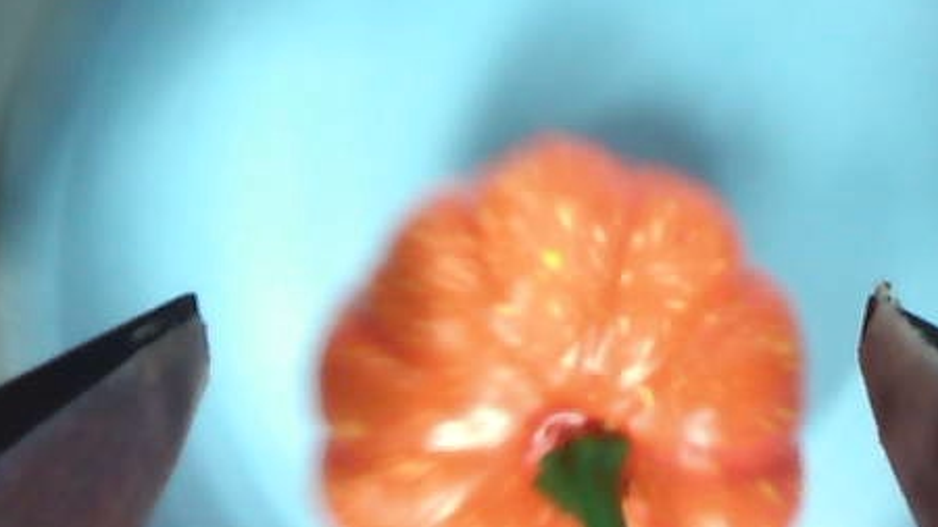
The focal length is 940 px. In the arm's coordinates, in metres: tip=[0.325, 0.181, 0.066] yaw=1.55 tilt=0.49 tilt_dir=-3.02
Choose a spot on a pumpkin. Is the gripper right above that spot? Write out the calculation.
Pumpkin: at (561, 384)
Spot straight below the gripper: (537, 320)
Gap right in the picture ≈ 0.003 m
Gap up in the picture ≈ -0.009 m
Picture right, in the arm's axes = (cos(yaw), sin(yaw)) = (cos(1.55), sin(1.55)) = (0.021, 1.000)
Picture up, in the arm's axes = (-sin(yaw), cos(yaw)) = (-1.000, 0.021)
Move = gap right × picture right + gap up × picture up = 0.003 × (0.021, 1.000) + (-0.009) × (-1.000, 0.021) = (0.009, 0.003) m
Target = tip + move = (0.325, 0.181) + (0.009, 0.003) = (0.334, 0.184) m
Length of the move = √(0.009² + 0.003²) = 0.009 m
Lined up (within 0.02 m)? 0.009 < 0.02, so yes
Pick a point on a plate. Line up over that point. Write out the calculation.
Plate: at (688, 15)
Spot straight below the gripper: (537, 320)
Gap right in the picture ≈ 0.026 m
Gap up in the picture ≈ 0.057 m
Picture right, in the arm's axes = (cos(yaw), sin(yaw)) = (cos(1.55), sin(1.55)) = (0.021, 1.000)
Picture up, in the arm's axes = (-sin(yaw), cos(yaw)) = (-1.000, 0.021)
Move = gap right × picture right + gap up × picture up = 0.026 × (0.021, 1.000) + 0.057 × (-1.000, 0.021) = (-0.056, 0.027) m
Target = tip + move = (0.325, 0.181) + (-0.056, 0.027) = (0.269, 0.208) m
Length of the move = √((-0.056)² + 0.027²) = 0.062 m
Lined up before the move (within 0.02 m)? 0.062 ≥ 0.02, so no
